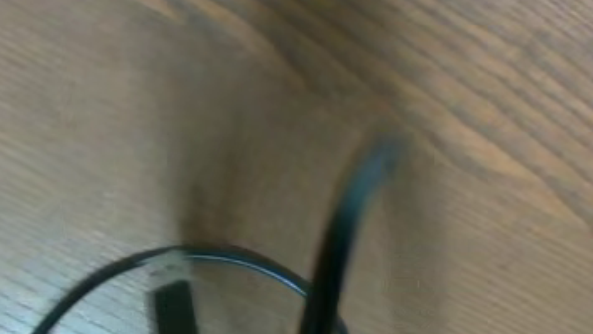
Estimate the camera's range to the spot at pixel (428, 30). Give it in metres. ~0.268 metres
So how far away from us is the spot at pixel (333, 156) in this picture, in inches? ~9.7 inches
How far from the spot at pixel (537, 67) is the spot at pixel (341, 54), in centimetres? ~10.2 centimetres
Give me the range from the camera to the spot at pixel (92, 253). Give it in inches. ~8.5 inches
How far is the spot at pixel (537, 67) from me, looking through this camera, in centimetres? ~28.0 centimetres
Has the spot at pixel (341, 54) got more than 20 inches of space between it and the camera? No
